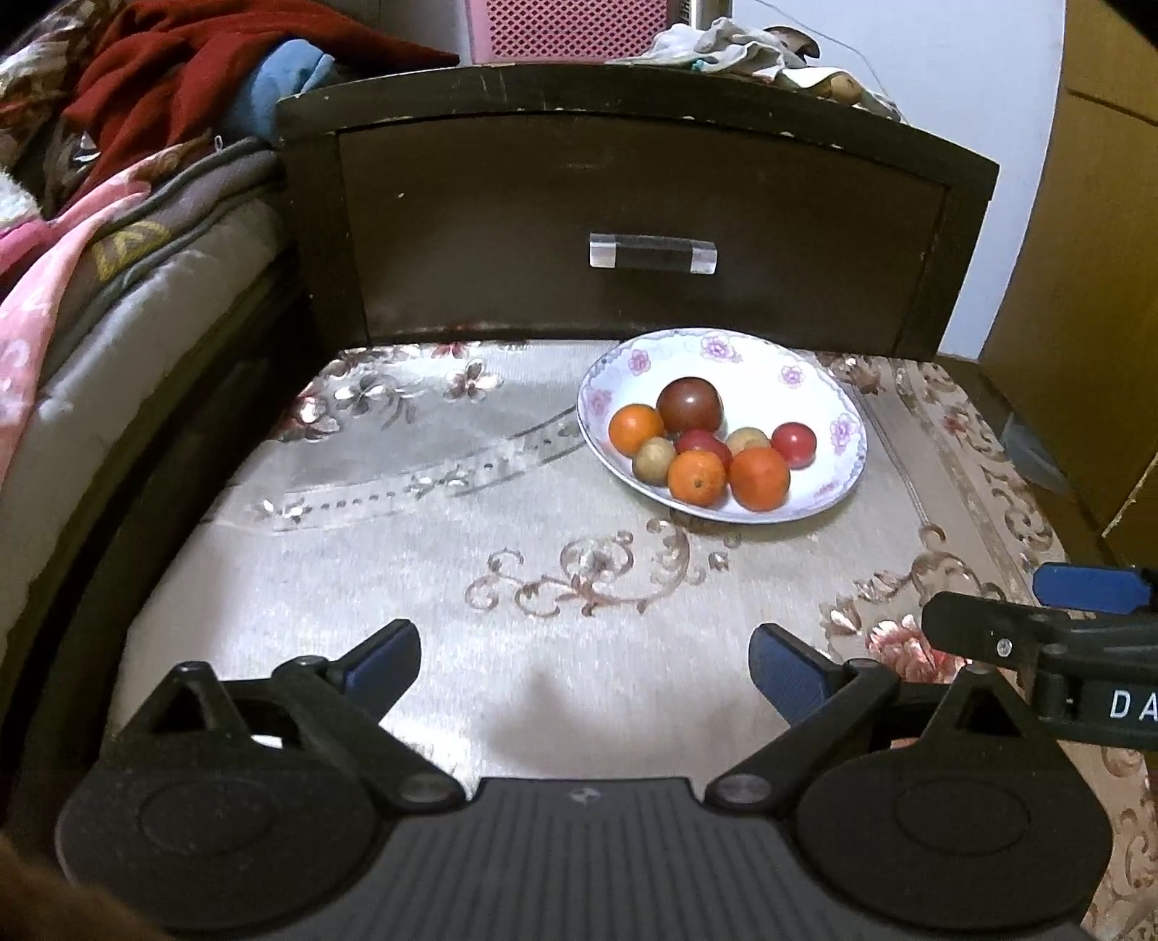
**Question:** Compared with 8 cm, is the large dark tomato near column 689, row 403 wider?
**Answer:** no

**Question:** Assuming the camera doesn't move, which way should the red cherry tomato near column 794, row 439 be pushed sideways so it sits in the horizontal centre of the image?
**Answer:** left

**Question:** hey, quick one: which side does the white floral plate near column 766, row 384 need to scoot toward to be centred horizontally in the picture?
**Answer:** left

